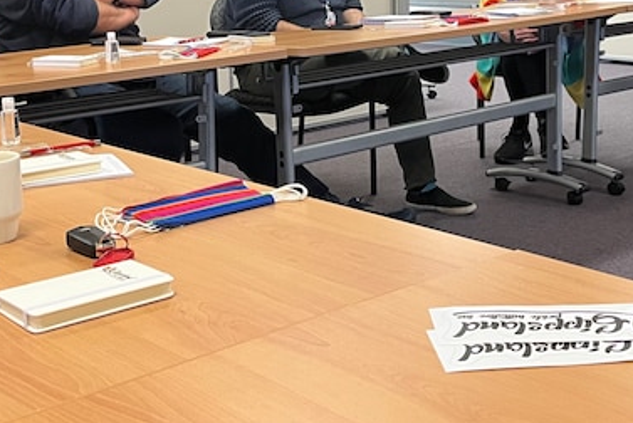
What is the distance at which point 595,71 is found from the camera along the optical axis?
4017mm

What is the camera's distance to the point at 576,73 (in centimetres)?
432

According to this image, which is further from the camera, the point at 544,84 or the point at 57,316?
the point at 544,84

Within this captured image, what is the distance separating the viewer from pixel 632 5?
3.93 metres

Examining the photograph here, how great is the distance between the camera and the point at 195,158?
12.1 ft

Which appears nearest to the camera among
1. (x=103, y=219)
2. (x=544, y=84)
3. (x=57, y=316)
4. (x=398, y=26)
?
(x=57, y=316)

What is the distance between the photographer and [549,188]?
411cm

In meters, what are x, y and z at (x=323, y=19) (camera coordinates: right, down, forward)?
(0.03, -0.74, 3.88)

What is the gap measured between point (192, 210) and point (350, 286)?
345 millimetres

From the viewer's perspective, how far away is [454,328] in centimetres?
98

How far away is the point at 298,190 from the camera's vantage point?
1.48 m

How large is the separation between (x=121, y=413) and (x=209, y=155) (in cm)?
211

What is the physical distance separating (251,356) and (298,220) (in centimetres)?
44

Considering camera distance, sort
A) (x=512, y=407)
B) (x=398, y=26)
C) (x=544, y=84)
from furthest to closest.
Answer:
(x=544, y=84) → (x=398, y=26) → (x=512, y=407)

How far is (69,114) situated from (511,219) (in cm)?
174

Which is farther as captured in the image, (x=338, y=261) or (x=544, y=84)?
(x=544, y=84)

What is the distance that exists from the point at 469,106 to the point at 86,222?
4819 millimetres

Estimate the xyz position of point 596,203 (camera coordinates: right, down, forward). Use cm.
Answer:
(107, -3, 390)

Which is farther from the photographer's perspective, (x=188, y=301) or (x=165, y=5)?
(x=165, y=5)

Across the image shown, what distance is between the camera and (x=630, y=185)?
416 centimetres

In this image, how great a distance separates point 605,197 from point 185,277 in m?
3.12

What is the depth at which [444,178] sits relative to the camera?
14.3 ft

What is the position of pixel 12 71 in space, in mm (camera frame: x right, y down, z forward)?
(-784, -362, 2629)
